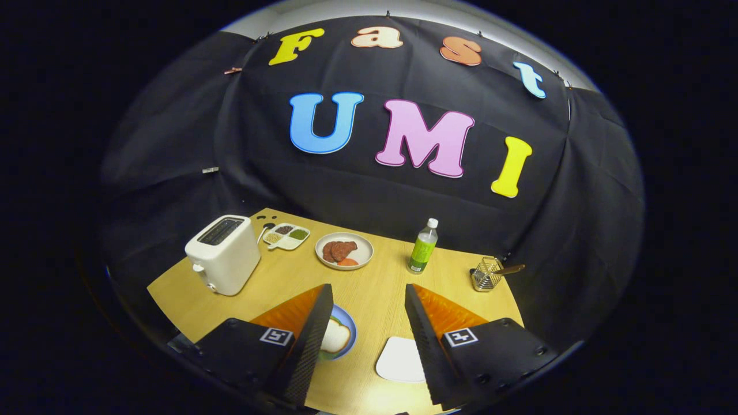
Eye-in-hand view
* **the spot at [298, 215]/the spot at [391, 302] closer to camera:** The spot at [391, 302]
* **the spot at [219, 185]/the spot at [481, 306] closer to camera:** The spot at [481, 306]
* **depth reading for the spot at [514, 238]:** 77 cm
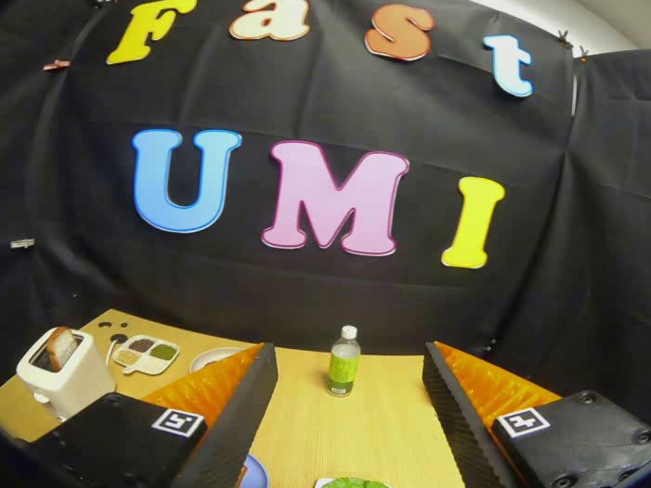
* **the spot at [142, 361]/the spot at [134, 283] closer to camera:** The spot at [142, 361]
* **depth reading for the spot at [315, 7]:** 63 cm
